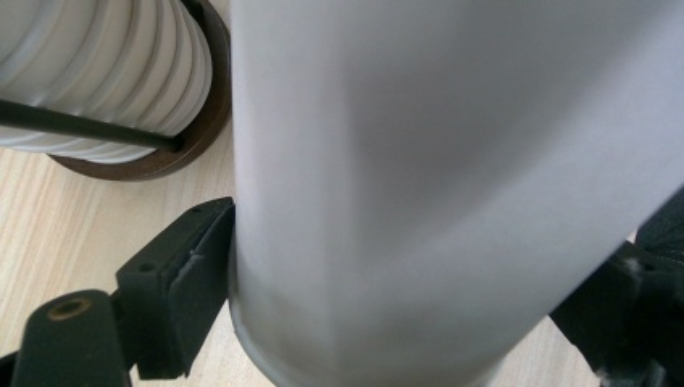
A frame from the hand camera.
Operator: Is point <429, 352> nearer to the point the photo was taken from than point <136, 194>?
Robot: Yes.
Operator: Determine whether point <191, 41> is positioned at a distance of less than 0.068 meters from the camera.
Robot: No.
Operator: Tell me how far into the scene point <133, 100> sits, measured from the camera. Give it in m. Reply in plain English.
Robot: Roughly 0.124 meters from the viewpoint.
Operator: Is point <120, 45> less than 0.054 meters from the camera?
Robot: No.
Operator: Not the pixel distance, the real one: how far is point <252, 223> from point <133, 100> (m)? Reply in plain English.
Robot: roughly 0.094 meters
Operator: Check: point <252, 223> nearer than 0.043 meters to camera?
Robot: No.
Operator: Is the gap between the camera and point <191, 318> smaller than 0.1 meters?
Robot: Yes.
Operator: Compute the norm of the vector from point <191, 318> to point <136, 194>. Give it in m. Reply in plain English.
Robot: ~0.138 meters
